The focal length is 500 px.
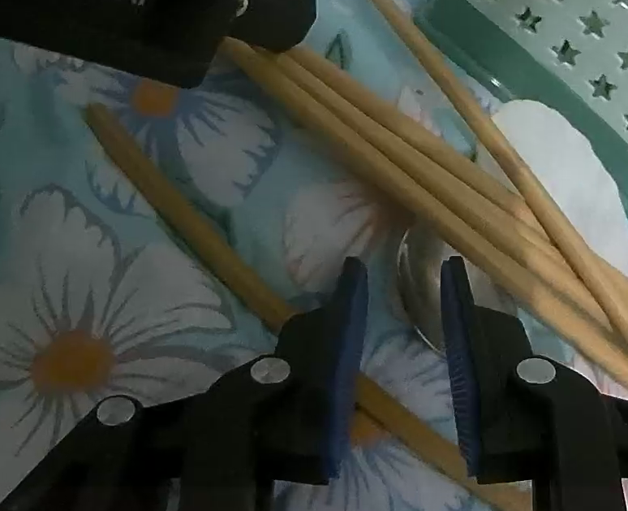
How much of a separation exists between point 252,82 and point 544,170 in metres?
0.10

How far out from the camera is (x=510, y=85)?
0.18m

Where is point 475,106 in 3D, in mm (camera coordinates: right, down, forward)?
(50, -46, 146)

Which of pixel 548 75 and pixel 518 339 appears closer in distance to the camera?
pixel 518 339

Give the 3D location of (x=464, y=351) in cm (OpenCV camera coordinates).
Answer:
(2.8, 1.9, 9.1)

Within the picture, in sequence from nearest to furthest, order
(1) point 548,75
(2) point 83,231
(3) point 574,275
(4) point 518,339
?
1. (4) point 518,339
2. (2) point 83,231
3. (3) point 574,275
4. (1) point 548,75

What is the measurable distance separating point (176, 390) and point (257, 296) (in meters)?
0.03

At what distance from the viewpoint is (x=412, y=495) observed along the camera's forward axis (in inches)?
4.40

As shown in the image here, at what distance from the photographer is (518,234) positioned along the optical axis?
5.36 inches

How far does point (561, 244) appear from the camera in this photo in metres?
0.14

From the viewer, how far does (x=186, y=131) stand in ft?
0.43

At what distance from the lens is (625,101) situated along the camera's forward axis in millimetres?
157

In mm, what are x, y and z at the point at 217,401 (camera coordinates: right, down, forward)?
(-16, 24, 79)

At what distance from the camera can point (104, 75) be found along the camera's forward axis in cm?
12.8

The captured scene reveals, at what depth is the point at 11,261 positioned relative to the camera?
0.10 metres

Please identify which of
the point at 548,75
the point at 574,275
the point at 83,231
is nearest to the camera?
the point at 83,231

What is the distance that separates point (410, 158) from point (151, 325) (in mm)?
83

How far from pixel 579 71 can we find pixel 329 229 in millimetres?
117

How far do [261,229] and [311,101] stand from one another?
0.04 m

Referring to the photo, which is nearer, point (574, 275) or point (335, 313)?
point (335, 313)

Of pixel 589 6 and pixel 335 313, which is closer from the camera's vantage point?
pixel 335 313

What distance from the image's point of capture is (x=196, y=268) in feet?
0.39

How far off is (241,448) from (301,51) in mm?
113
